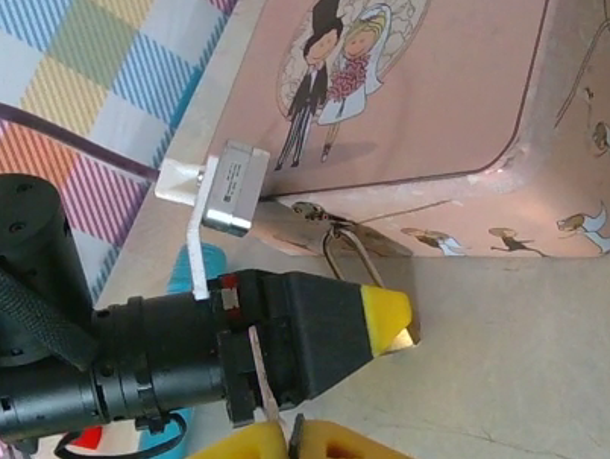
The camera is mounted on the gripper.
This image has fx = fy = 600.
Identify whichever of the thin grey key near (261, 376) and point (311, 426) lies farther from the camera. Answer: the thin grey key near (261, 376)
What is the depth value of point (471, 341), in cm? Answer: 29.2 centimeters
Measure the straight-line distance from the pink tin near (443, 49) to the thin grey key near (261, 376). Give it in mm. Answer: 161 millimeters
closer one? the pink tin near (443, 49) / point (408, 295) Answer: the pink tin near (443, 49)
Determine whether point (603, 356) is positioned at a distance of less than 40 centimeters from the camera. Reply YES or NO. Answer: YES
